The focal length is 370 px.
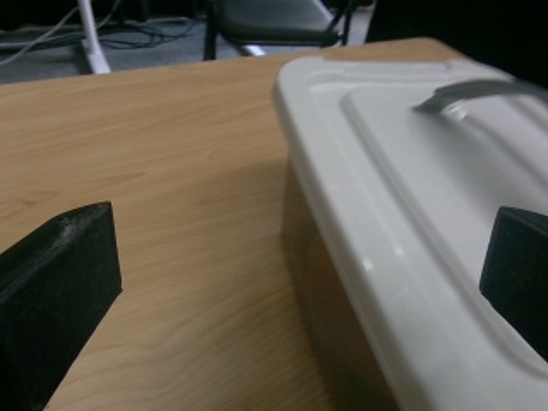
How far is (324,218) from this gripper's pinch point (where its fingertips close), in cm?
4.4

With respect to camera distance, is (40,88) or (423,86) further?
(40,88)

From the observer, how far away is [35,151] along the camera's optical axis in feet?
1.107

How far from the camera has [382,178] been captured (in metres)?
0.173

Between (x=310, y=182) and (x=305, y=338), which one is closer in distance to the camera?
(x=310, y=182)

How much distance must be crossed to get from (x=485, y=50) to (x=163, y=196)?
1174mm

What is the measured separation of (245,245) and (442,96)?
171 mm

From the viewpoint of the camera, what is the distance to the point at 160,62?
1738mm

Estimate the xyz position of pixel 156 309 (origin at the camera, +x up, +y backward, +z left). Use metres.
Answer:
(-0.069, -0.247, 0.079)

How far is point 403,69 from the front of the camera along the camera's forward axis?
245 mm

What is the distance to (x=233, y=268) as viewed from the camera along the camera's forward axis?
278 millimetres

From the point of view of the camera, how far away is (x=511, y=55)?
1.057 metres

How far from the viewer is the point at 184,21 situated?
2.100 m

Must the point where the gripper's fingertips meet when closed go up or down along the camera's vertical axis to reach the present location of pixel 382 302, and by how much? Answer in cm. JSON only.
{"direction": "down", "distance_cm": 2.5}

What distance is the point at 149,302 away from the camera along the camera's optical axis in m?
0.249

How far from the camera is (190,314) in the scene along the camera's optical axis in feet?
0.812

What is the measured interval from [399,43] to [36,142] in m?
0.563

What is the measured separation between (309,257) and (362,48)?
0.436 m

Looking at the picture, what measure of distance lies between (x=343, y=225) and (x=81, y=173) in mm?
269

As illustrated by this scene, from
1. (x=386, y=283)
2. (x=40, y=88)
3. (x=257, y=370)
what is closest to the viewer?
(x=386, y=283)

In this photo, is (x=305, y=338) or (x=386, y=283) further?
(x=305, y=338)

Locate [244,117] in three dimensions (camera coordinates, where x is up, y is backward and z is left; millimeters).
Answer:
(99, -418, 34)

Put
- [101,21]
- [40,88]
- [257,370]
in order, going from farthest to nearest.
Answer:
[101,21]
[40,88]
[257,370]

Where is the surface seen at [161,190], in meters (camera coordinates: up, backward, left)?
(0.013, -0.323, 0.098)

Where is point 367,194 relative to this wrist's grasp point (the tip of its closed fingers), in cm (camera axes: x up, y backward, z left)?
(1.2, -4.8, -3.3)

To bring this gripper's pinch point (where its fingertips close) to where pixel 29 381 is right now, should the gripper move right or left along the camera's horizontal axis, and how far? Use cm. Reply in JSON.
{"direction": "left", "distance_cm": 4.7}

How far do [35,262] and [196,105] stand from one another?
386 millimetres
